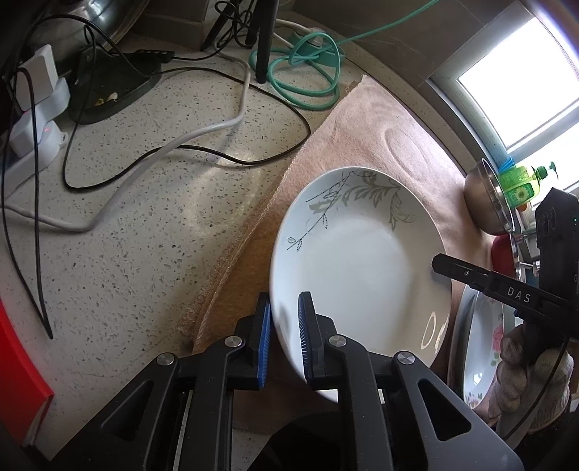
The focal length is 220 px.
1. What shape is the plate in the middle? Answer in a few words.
Round
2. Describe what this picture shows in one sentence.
A black robotic gripper reaches toward a white plate resting on a brownish cloth on a speckled surface, with cables on the left and more dishes and a green bottle on the right.
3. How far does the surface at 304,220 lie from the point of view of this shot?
146 mm
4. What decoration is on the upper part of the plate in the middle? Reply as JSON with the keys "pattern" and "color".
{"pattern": "leafy sprigs", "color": "grey"}
